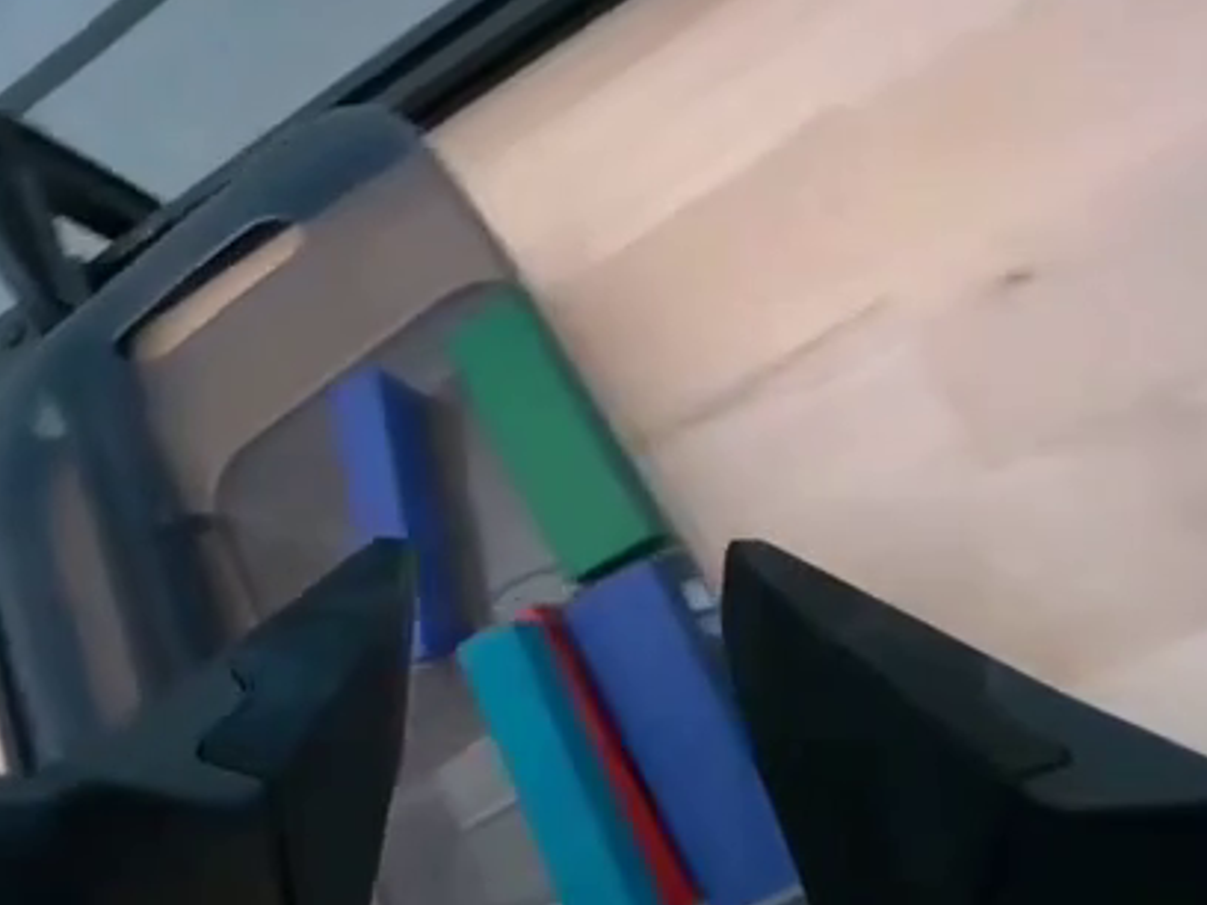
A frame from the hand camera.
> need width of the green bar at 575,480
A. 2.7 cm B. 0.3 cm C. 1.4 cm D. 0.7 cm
A.
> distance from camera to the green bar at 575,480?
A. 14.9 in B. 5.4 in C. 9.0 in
C.
